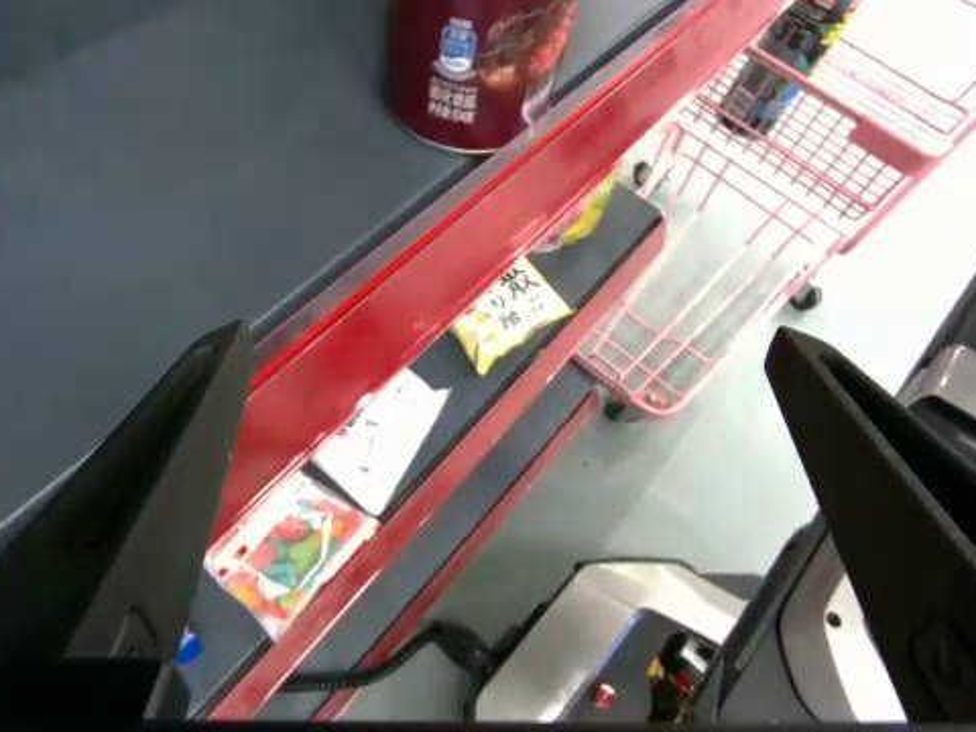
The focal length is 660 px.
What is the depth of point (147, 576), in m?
0.082
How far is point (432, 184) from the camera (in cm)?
23.2
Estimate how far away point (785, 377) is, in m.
0.123
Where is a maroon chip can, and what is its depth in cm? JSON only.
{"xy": [476, 49], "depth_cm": 20.7}
